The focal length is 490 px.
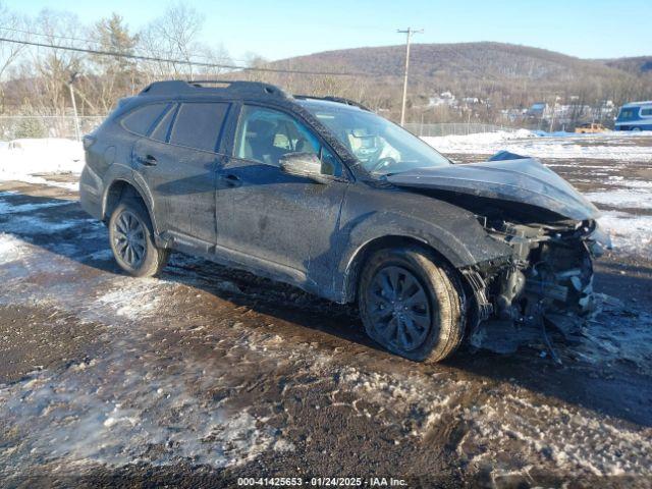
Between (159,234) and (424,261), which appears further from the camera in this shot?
(159,234)

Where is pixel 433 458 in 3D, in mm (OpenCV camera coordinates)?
(546, 1089, 2494)

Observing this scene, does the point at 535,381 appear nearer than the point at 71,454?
No

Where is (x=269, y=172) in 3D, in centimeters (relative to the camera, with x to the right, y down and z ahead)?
(-45, -57, 393)

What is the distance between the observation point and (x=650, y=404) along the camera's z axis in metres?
2.95

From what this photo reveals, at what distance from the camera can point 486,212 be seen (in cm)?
327

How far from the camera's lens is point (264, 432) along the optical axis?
106 inches

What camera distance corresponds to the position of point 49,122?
26.3 metres

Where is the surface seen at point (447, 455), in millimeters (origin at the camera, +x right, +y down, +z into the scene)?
(623, 1083, 2516)

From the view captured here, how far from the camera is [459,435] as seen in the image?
2.67m

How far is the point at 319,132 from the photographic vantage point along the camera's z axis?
3.77m

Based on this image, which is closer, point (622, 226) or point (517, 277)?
point (517, 277)

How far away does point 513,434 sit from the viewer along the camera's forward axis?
2672mm

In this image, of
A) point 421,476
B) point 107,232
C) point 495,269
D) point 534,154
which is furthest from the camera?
point 534,154

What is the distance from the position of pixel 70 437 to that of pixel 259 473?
3.57 feet

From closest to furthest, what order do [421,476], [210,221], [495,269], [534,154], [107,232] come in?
[421,476]
[495,269]
[210,221]
[107,232]
[534,154]

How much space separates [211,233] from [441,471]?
2.78 m

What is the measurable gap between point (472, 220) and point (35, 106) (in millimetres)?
46487

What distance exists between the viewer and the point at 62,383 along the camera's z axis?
3.19 meters

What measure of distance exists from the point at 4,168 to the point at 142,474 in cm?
1588

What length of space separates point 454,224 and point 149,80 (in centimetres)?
4708

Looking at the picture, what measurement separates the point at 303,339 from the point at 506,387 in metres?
1.51

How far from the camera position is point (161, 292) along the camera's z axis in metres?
4.81
